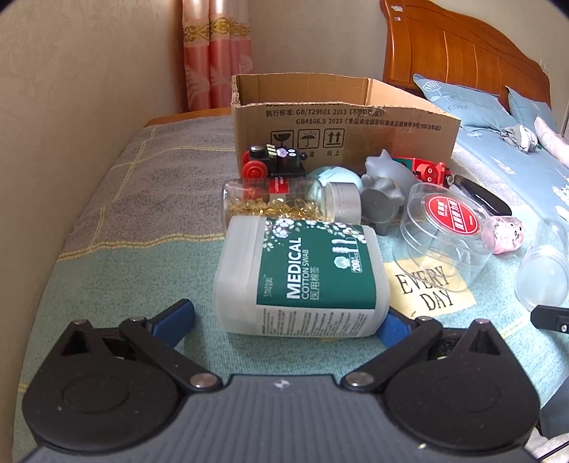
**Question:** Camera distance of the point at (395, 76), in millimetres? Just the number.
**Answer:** 1069

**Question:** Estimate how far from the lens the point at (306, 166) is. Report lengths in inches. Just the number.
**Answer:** 9.6

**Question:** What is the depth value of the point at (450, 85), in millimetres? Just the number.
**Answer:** 1022

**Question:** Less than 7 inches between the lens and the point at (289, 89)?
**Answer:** no

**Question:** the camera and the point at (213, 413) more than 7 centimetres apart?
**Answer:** no

